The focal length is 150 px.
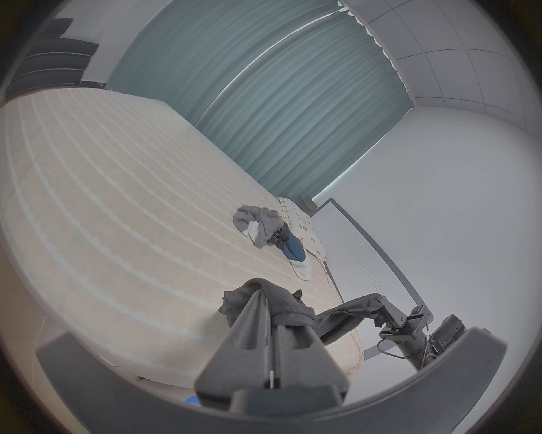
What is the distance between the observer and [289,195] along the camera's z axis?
1.920m

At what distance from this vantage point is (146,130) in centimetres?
50.1

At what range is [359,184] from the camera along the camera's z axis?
1441 mm

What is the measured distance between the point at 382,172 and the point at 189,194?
1.715 meters

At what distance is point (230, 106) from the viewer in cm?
130.5

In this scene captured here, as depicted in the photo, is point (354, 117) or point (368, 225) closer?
point (368, 225)

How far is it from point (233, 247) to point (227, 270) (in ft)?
0.346

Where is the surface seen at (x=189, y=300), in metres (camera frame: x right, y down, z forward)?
(-0.173, 0.179, 0.262)

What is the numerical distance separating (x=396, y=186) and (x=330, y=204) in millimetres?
714

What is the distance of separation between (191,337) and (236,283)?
7.97 inches

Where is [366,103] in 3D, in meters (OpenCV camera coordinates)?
(1.204, -1.411, 1.323)

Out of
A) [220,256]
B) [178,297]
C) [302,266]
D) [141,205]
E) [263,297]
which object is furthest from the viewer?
[302,266]

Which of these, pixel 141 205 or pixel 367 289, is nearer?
pixel 141 205

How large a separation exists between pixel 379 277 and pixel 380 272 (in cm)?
3.9

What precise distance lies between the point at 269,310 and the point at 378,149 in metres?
2.170

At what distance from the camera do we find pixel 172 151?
1.921 feet

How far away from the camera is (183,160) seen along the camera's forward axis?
2.018 feet

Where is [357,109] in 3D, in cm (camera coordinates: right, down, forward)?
(106.3, -130.4, 137.3)

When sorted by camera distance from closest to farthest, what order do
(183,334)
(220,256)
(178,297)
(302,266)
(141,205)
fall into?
(183,334) < (178,297) < (141,205) < (220,256) < (302,266)

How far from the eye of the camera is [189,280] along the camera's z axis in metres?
0.296

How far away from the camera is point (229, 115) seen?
1362mm

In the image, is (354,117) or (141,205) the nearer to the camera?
(141,205)

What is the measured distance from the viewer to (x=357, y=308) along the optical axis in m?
0.214
